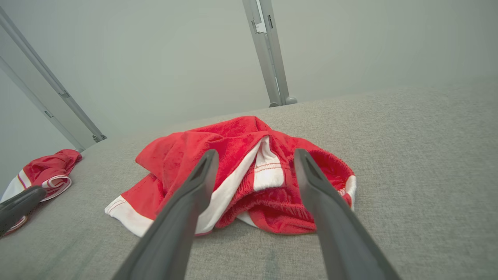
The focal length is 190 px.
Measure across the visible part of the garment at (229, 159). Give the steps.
True size ≈ 9.7 cm
Opposite edges: (229, 120), (230, 222)
Size in pixels = √((230 - 229)² + (222 - 120)²) = 102 px
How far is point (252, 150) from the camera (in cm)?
15.1
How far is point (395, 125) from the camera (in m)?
0.231
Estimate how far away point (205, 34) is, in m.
0.586
